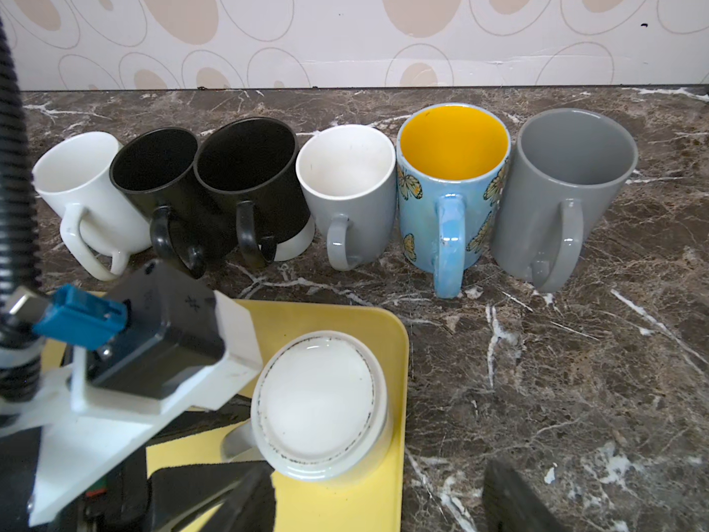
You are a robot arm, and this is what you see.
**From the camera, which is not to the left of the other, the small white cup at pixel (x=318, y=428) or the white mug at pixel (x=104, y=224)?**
the small white cup

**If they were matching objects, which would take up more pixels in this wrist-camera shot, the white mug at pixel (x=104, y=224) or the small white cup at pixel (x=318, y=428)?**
the small white cup

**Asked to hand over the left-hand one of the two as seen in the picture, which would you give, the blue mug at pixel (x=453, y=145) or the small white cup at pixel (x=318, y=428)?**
the small white cup

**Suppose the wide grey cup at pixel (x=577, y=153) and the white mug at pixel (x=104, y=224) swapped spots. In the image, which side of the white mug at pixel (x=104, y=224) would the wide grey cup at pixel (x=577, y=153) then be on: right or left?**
left

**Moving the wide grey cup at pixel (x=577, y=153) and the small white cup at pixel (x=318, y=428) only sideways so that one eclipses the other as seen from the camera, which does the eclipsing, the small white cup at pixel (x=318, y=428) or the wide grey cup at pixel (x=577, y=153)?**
the small white cup

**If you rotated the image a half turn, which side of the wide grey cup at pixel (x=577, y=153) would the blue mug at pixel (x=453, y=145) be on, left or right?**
right

